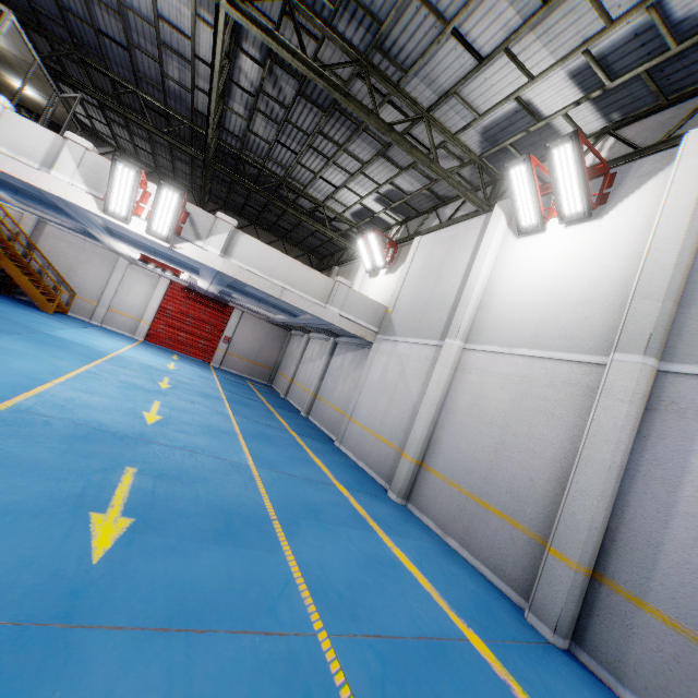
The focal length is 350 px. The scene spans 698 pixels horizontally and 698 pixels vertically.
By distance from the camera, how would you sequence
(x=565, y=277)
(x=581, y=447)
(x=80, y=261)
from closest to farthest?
(x=581, y=447) → (x=565, y=277) → (x=80, y=261)

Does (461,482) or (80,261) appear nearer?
(461,482)

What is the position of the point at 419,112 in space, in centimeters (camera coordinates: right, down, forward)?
(174, -584, 863)

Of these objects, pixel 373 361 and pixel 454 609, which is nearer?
pixel 454 609

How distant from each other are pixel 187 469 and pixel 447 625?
13.8 ft

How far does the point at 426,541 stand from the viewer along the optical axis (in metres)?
6.51

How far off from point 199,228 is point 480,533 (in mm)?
10146

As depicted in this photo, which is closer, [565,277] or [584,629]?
[584,629]

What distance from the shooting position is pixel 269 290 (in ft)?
35.5

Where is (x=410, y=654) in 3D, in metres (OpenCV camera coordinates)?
(0.60, 2.97, 3.39)

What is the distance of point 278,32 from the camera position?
8.08 m

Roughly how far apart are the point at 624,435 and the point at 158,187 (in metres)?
10.5

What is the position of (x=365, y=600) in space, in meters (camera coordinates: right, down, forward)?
(0.19, 2.86, 3.97)

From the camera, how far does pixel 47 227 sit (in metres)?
17.7

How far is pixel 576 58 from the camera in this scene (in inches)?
250

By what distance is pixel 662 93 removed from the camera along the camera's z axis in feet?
20.8

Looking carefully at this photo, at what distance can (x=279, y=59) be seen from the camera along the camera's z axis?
8.91 metres

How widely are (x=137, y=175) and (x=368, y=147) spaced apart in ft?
21.5

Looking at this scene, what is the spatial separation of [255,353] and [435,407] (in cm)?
1631

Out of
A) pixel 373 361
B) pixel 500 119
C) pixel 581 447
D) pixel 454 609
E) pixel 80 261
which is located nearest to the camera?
pixel 454 609

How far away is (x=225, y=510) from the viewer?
186 inches

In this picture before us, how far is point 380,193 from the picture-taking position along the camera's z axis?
13.1 meters

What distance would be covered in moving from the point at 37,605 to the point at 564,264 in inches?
340
